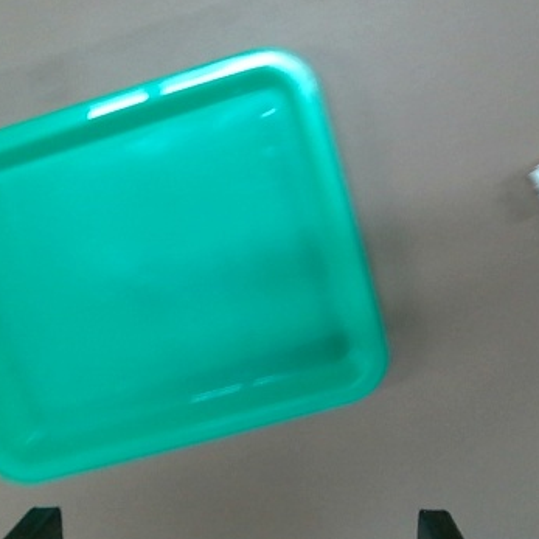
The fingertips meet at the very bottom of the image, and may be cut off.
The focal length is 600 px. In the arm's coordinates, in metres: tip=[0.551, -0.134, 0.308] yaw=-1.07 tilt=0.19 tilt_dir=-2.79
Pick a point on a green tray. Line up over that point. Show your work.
Green tray: at (131, 269)
Where the gripper would land: (277, 263)
Error right in the image ≈ -0.115 m
Error up in the image ≈ -0.003 m
Image right, in the arm's axes = (cos(yaw), sin(yaw)) = (cos(-1.07), sin(-1.07)) = (0.480, -0.877)
Image up, in the arm's axes = (-sin(yaw), cos(yaw)) = (0.877, 0.480)
Move = error right · image right + error up · image up = -0.115 · (0.480, -0.877) + (-0.003) · (0.877, 0.480) = (-0.058, 0.099) m
New position = tip + move = (0.551, -0.134) + (-0.058, 0.099) = (0.493, -0.035) m
Distance to move = √((-0.058)² + 0.099²) = 0.115 m
Lined up before the move (within 0.02 m)? 0.115 ≥ 0.02, so no
